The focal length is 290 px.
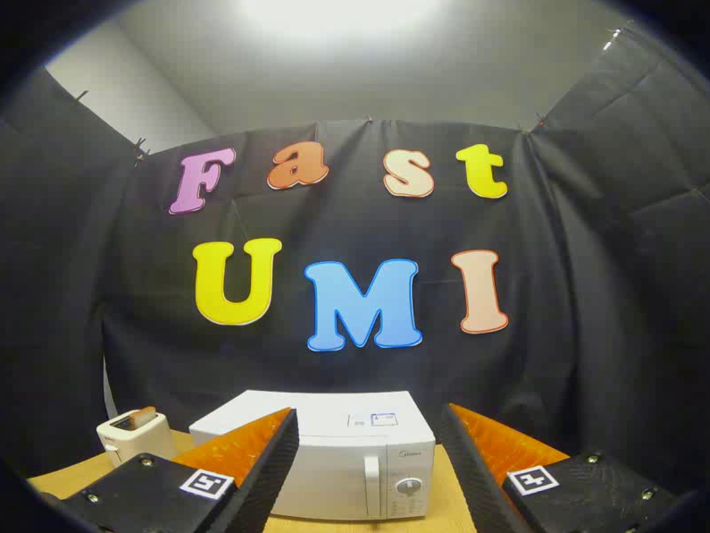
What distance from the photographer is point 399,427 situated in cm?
38.5

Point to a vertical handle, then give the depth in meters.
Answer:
(371, 486), 0.306 meters

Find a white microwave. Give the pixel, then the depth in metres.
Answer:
(336,459), 0.331 metres

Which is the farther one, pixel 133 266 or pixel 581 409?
pixel 133 266

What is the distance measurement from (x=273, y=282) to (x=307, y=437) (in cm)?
62.0

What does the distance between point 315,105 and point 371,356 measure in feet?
7.41

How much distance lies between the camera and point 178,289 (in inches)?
35.66

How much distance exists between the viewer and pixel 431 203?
97.6cm

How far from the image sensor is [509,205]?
96.1 centimetres

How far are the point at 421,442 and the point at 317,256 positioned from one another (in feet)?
2.32

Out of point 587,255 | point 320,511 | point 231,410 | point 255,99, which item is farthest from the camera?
point 255,99

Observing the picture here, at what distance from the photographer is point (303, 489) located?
32.1 centimetres

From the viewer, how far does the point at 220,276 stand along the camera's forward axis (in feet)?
3.01

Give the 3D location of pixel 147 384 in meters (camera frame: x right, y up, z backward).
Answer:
(-0.779, -0.464, -0.793)

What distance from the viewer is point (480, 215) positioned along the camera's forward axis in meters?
0.95

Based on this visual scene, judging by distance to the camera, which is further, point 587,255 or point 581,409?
point 587,255

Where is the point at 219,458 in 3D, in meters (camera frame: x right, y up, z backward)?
(-0.058, -0.087, -0.084)

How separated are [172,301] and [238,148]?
779 millimetres

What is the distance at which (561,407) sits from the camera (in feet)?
2.08

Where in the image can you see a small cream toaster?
(136, 435)
